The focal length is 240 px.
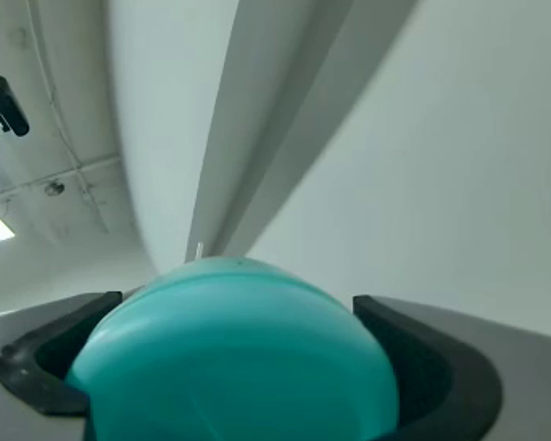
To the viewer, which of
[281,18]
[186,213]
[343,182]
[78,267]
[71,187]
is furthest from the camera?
[78,267]

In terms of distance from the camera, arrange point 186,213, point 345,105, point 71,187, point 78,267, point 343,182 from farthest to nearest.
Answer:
point 78,267 → point 71,187 → point 186,213 → point 343,182 → point 345,105

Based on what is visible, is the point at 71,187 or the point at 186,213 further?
the point at 71,187

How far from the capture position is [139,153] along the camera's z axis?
1.116 metres

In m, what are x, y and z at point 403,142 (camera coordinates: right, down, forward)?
(0.189, -0.107, 0.331)

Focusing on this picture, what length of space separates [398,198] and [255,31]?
13.35 inches

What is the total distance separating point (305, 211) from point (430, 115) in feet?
1.069

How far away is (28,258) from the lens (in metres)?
2.523

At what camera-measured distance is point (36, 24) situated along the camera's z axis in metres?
0.742

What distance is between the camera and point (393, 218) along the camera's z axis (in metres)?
0.395

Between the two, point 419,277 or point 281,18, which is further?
point 419,277

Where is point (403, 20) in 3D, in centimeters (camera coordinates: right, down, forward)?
(18.2, -25.3, 24.6)

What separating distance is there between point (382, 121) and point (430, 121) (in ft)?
0.238

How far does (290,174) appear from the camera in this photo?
0.545 m

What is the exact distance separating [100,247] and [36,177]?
4.902 feet

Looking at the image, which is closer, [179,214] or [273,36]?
[273,36]

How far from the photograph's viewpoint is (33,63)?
1.031m

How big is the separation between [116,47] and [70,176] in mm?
1849

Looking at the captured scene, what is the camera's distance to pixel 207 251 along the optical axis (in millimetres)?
1127

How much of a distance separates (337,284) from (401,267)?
0.588 feet

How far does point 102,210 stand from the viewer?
2679 mm

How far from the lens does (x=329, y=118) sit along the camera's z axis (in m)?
0.409

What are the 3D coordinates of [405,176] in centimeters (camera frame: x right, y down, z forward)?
(19.6, -6.1, 35.1)
